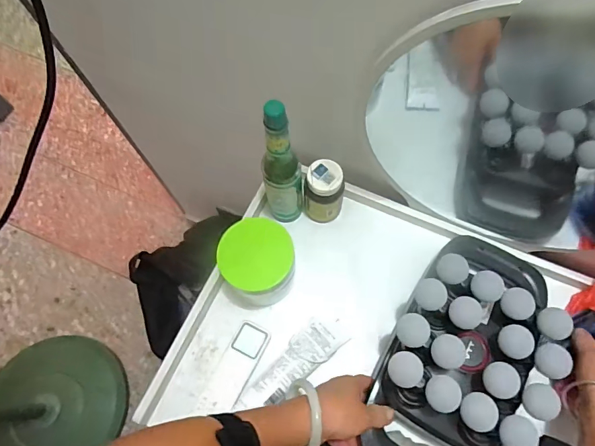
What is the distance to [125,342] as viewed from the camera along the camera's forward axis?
1.31m

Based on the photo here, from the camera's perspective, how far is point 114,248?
1.47 m

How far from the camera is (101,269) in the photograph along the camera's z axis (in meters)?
1.44

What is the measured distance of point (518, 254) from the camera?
1.843 feet

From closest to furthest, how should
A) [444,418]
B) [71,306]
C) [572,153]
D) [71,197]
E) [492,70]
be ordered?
[444,418] < [572,153] < [492,70] < [71,306] < [71,197]

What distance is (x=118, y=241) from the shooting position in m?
1.49

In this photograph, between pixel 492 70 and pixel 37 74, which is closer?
pixel 492 70

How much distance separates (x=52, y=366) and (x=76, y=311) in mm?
175

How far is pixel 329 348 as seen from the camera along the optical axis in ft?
1.75

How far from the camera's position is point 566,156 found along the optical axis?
510mm

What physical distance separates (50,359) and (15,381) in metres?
0.10

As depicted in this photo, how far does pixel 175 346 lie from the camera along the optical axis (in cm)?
53.7

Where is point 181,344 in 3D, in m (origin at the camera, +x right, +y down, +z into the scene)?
(-0.148, 0.157, 0.541)

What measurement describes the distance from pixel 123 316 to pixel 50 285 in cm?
27.7

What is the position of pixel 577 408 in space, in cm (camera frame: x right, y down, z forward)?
(31.0, 20.6, 42.9)

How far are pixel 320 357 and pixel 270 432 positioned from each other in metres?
0.14

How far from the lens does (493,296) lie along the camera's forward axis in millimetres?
447

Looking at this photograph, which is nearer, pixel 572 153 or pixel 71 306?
pixel 572 153

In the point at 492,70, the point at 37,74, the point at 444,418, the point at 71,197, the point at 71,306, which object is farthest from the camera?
the point at 37,74

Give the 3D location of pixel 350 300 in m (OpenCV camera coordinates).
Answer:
(0.076, 0.109, 0.573)

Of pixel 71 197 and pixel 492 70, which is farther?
pixel 71 197

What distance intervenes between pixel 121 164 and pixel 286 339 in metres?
1.26

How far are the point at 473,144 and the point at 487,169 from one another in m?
0.04
